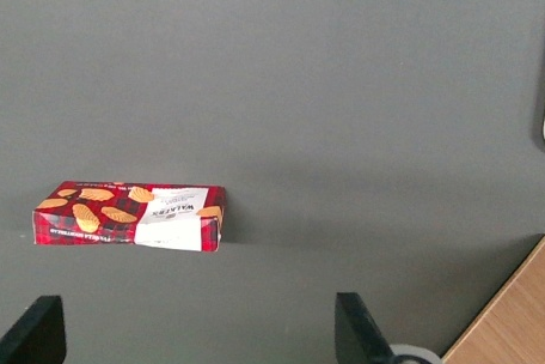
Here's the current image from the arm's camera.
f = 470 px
Prompt: Which way should I jog the tool to line it up with the red cookie box near x=167, y=216, left or right?
Response: left

Prompt: Advance the TCP 60 centimeters along its approach direction: would it remain short of the red cookie box near x=167, y=216? (yes/no)
Response: no

